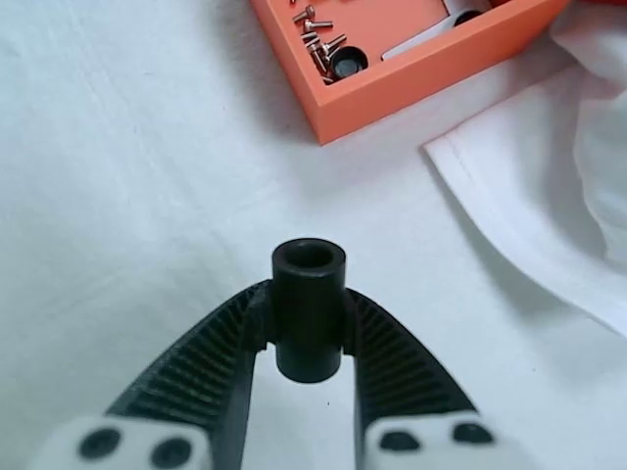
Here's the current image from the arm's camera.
So how far away from us is the white cloth at pixel (x=549, y=206) in this picture? Roughly is fine. 188 mm
dist the white cloth at pixel (x=549, y=206) to the black sleeve at pixel (x=310, y=300)? Roughly is fine. 125 mm
Tell me the distance between the camera and the black sleeve at pixel (x=310, y=300). Roughly is fine. 118 mm
How far from the orange tray at pixel (x=392, y=88) is the surface at (x=270, y=81)? Roughly is fine. 62 mm
Let me know the depth of the orange tray at pixel (x=392, y=88). Roughly is fine. 161 mm
